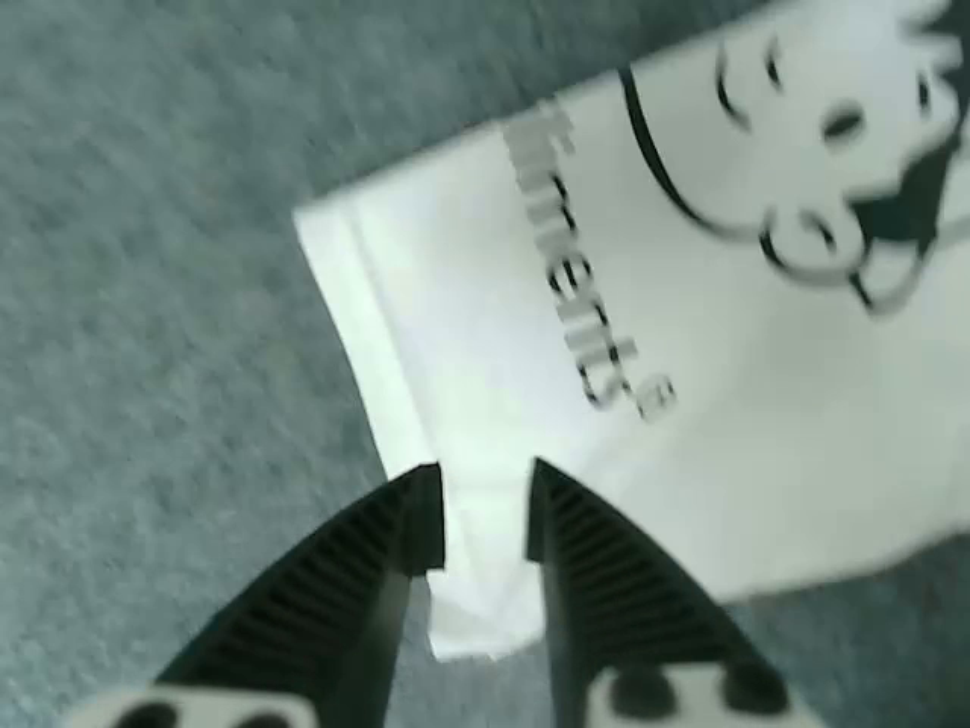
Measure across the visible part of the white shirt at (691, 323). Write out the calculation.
Physical size ≈ 15.9 cm
Endpoints: (610, 73), (778, 590)
Size in pixels = √((778 − 610)² + (590 − 73)²) = 544 px
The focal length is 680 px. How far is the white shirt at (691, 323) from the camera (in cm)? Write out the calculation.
Distance from the camera = focal length × physical size ÷ size in pixels = 680 × 15.9 ÷ 544 = 19.9 cm
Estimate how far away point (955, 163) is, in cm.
18.5
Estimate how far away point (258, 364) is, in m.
0.222
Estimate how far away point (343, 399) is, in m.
0.218
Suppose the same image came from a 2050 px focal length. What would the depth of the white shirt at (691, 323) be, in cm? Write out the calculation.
Distance from the camera = focal length × physical size ÷ size in pixels = 2050 × 15.9 ÷ 544 = 59.9 cm
